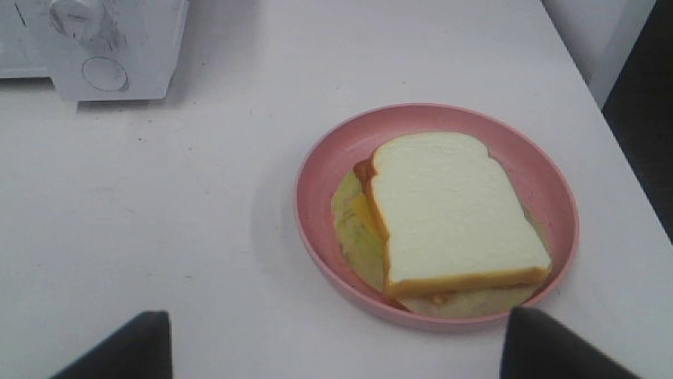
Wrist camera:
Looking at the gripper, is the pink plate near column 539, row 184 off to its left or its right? right
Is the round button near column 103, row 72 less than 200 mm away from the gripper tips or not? no
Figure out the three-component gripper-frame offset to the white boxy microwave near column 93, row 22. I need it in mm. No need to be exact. 177 mm to the left, then 47 mm up, then 352 mm forward
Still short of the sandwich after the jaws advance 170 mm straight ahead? yes
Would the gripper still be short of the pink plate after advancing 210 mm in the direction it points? yes
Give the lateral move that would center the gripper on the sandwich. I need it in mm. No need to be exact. 69 mm to the right
